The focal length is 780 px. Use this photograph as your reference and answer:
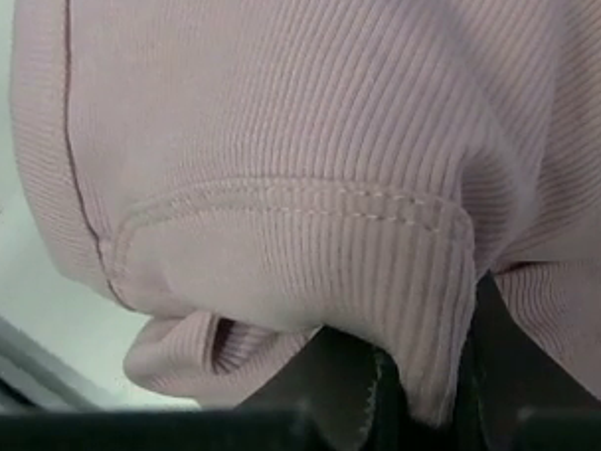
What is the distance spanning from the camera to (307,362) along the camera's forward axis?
96 mm

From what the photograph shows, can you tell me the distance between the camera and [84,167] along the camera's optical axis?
14.8 centimetres

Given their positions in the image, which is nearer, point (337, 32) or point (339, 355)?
point (339, 355)

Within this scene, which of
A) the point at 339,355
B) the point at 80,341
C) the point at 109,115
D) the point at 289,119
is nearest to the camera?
the point at 339,355

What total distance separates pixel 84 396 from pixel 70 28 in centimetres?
35.2

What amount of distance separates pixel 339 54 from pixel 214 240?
34mm

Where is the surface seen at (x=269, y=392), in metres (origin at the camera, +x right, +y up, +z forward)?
(-0.003, -0.018, 0.088)

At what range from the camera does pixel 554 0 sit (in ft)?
0.428

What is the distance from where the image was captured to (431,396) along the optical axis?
4.16 inches

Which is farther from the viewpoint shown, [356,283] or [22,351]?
[22,351]

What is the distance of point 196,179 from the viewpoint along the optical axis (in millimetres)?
124

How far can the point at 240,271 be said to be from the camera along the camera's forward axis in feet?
0.391

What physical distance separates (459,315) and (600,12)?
64 millimetres

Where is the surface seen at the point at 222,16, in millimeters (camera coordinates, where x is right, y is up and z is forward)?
(-13, 35, 130)

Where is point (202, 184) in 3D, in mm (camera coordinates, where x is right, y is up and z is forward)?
(-14, 6, 123)

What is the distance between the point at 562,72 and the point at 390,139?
0.135 feet

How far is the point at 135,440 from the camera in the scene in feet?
0.119

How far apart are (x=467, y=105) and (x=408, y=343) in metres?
0.038

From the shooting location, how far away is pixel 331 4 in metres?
0.123

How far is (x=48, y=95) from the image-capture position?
0.150 meters

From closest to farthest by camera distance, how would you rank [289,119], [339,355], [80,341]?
[339,355] → [289,119] → [80,341]

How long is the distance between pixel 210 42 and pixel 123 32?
21 mm

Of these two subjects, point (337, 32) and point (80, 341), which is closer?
point (337, 32)
